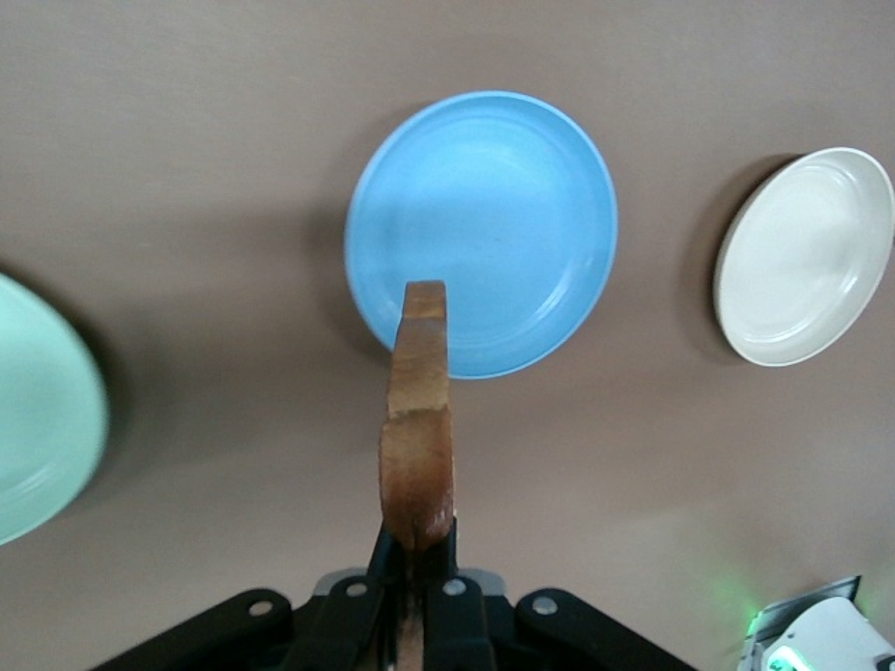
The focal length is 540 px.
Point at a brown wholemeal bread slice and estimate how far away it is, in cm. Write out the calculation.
Pixel: (417, 418)
Edge pixels: (385, 417), (450, 417)
Span in pixels = 450 - 385 = 65 px
Physical span ≈ 1.5 cm
Distance from the camera = focal length × physical span / span in pixels = 540 × 1.5 / 65 = 12.5 cm
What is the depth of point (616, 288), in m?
0.45
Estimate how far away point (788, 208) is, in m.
0.47
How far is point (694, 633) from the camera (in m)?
0.68
